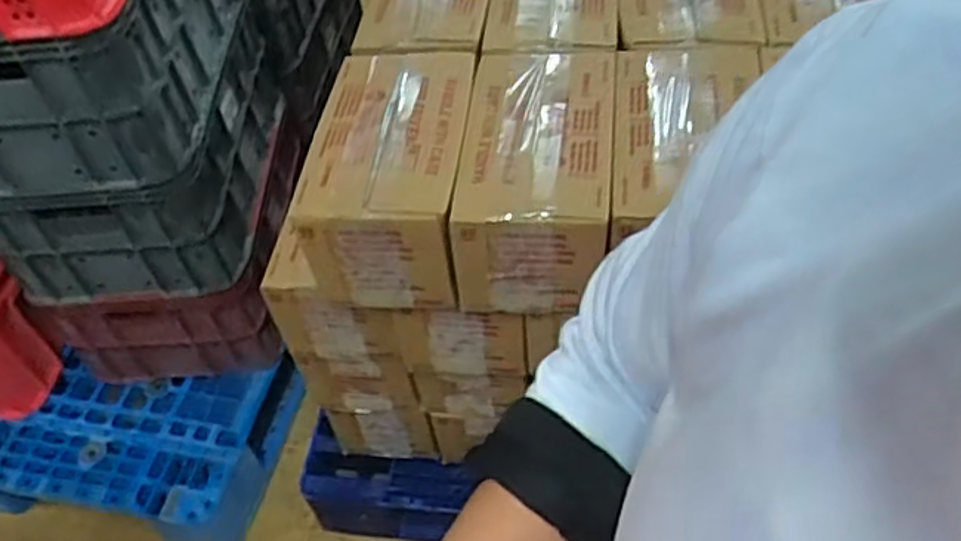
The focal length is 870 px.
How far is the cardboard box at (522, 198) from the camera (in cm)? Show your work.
Endpoints: (536, 53), (526, 313)
Actual span: about 30.8 cm
Apparent span = sqrt((536 - 526)^2 + (313 - 53)^2) = 260 px
Distance from the camera = focal length * actual span / apparent span = 870 * 30.8 / 260 = 103.1 cm
